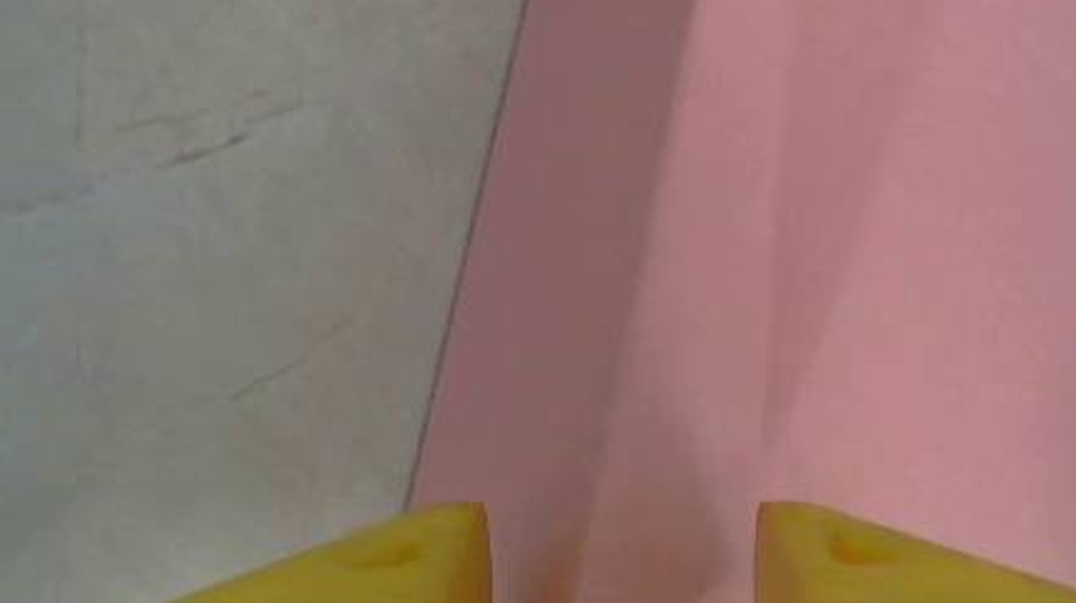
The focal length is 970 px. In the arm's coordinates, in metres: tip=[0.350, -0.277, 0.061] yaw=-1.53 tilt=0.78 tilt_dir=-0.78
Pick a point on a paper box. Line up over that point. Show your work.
Paper box: pixel (899, 212)
Spot straight below the gripper: (622, 555)
Offset right in the picture: about 0.035 m
Offset up in the picture: about 0.034 m
Picture right, in the arm's axes = (cos(yaw), sin(yaw)) = (cos(-1.53), sin(-1.53)) = (0.041, -0.999)
Picture up, in the arm's axes = (-sin(yaw), cos(yaw)) = (0.999, 0.041)
Move = offset right * picture right + offset up * picture up = 0.035 * (0.041, -0.999) + 0.034 * (0.999, 0.041) = (0.035, -0.034) m
Target = tip + move = (0.350, -0.277) + (0.035, -0.034) = (0.385, -0.311) m
Length of the move = sqrt(0.035^2 + (-0.034)^2) = 0.049 m
Lined up before the move (within 0.02 m)? 0.049 >= 0.02, so no
